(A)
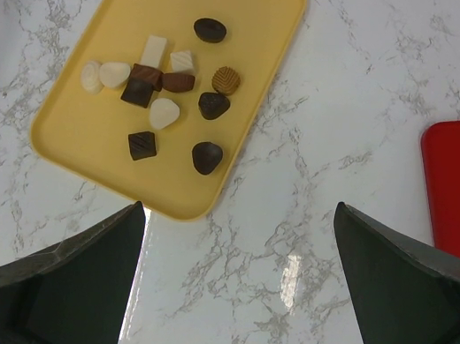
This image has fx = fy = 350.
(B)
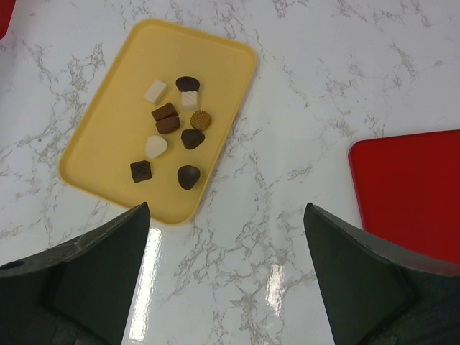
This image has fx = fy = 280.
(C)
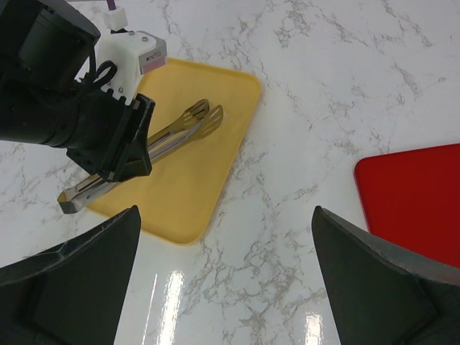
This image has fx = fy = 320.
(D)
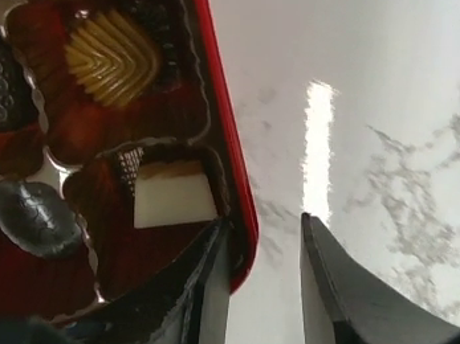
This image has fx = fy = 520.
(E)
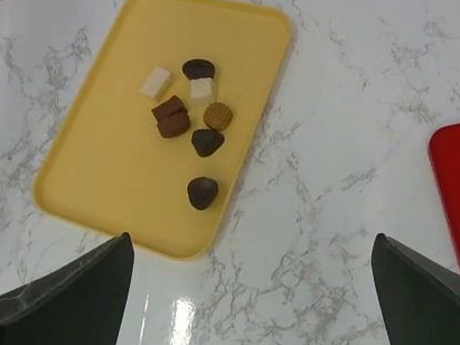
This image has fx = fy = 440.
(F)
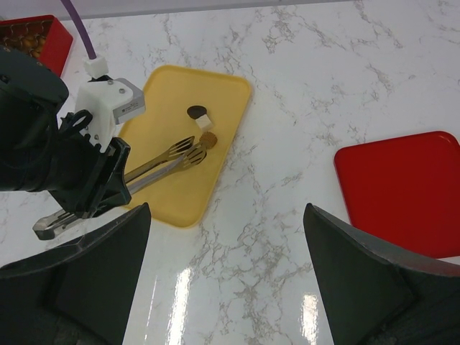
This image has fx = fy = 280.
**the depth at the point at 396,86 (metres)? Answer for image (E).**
About 0.456 m.

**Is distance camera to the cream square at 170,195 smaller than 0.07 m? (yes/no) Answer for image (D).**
No

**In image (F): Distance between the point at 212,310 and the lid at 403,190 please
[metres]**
Looks like 0.334 m.

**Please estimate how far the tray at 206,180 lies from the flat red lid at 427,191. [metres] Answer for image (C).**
That's roughly 0.312 m.

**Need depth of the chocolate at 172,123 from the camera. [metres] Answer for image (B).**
That's 0.410 m.

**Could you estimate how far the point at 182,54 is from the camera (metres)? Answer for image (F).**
Looks like 0.606 m.

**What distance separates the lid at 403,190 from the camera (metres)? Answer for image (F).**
About 0.416 m from the camera.

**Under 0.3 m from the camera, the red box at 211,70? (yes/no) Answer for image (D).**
Yes

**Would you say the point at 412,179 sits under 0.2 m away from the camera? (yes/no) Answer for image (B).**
No

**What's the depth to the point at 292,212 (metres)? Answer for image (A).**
Roughly 0.360 m from the viewpoint.

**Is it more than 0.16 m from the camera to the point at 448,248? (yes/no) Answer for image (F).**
Yes

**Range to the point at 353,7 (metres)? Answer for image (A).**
0.395 m or so.

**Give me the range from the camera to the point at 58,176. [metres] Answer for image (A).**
Approximately 0.383 m.

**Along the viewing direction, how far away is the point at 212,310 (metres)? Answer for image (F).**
Depth: 0.407 m.

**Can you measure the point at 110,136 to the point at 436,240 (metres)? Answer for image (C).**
Straight line: 0.413 m.

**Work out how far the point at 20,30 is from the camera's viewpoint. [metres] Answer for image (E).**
Roughly 0.601 m.

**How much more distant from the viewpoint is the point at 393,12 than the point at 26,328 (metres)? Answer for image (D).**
0.149 m, approximately.

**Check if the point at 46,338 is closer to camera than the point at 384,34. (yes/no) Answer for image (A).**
Yes

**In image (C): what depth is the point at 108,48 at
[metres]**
0.302 m from the camera.

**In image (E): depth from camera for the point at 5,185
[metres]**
It's about 0.520 m away.

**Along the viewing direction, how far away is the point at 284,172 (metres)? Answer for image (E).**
That's 0.450 m.

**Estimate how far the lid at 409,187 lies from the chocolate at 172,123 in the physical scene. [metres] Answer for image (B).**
Roughly 0.343 m in a straight line.

